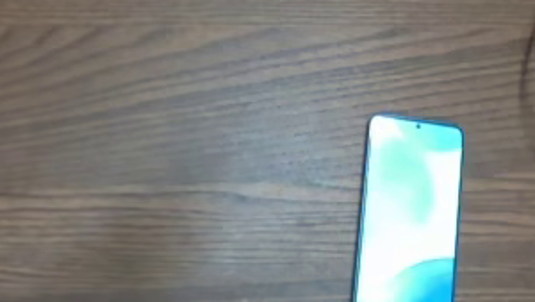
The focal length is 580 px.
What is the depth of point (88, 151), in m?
0.417
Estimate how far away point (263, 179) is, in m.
0.431
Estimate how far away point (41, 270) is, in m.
0.401
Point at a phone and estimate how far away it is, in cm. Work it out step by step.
Location: (412, 170)
Edges: (360, 220), (458, 228)
Size in the image = sqrt((458 - 360)**2 + (228 - 220)**2) = 98 px
Real size ~ 7.5 cm
Depth = focal length * real size / size in the image = 580 * 7.5 / 98 = 44.4 cm
